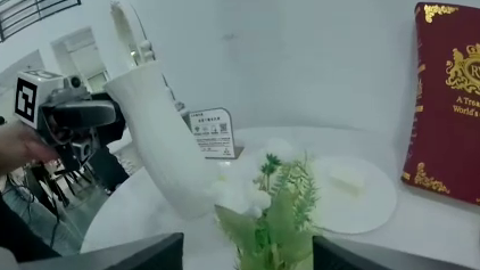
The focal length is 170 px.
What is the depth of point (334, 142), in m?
0.345
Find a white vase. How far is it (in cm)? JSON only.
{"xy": [171, 156], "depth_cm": 21.9}
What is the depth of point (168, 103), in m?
0.206
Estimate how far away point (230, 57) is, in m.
0.507
